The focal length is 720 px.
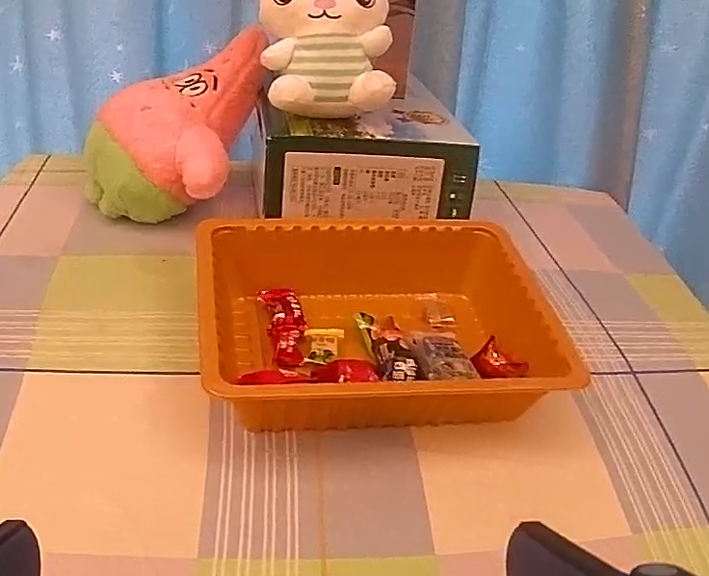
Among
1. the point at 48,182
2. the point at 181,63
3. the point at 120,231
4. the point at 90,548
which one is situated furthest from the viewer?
the point at 181,63

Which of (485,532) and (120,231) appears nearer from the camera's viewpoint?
(485,532)

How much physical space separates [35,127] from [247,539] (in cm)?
90.7

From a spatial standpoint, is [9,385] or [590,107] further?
[590,107]

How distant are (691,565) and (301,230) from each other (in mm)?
402

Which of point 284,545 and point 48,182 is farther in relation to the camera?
point 48,182

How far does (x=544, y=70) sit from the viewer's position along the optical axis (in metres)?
0.964

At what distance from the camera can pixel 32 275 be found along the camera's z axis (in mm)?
617

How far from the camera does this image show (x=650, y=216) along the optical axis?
1034 millimetres

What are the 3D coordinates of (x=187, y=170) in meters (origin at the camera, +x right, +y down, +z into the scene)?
(-0.157, -0.113, 0.667)

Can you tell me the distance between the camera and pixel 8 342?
536 mm

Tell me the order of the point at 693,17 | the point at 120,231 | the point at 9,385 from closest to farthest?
the point at 9,385, the point at 120,231, the point at 693,17

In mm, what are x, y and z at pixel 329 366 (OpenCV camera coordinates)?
(-18, 57, 523)

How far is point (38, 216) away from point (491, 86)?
2.070 feet

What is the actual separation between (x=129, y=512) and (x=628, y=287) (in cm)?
55.5

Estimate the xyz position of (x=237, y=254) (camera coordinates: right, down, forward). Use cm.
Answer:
(-9.8, -2.9, 59.9)

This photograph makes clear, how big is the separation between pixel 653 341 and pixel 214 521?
1.468 feet

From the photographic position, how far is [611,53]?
87.2 centimetres

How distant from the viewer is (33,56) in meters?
0.999

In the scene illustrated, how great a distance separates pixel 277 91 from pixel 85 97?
528 millimetres

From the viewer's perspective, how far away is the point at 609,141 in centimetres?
92.1

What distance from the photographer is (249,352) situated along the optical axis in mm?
557

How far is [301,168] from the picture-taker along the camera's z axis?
64.9cm
